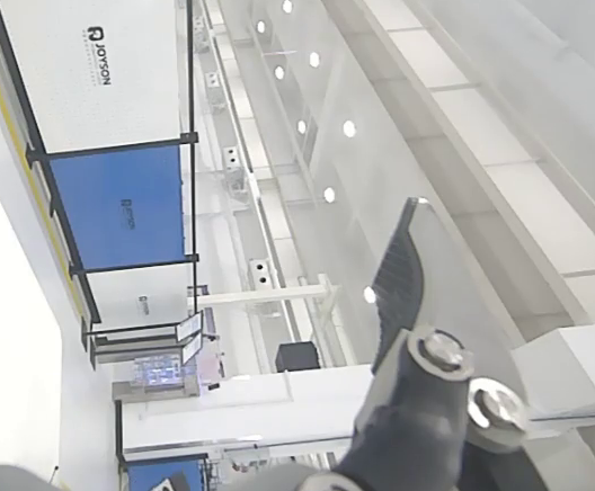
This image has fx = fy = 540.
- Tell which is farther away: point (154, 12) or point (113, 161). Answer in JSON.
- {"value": "point (113, 161)"}
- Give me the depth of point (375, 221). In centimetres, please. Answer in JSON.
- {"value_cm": 595}
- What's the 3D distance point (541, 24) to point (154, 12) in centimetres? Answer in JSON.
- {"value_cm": 332}
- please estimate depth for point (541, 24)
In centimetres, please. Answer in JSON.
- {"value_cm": 435}
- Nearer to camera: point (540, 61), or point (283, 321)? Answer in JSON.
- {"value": "point (540, 61)"}
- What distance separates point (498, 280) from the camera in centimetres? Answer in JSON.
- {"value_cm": 491}
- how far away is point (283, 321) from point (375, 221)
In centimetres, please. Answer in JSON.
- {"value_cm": 160}
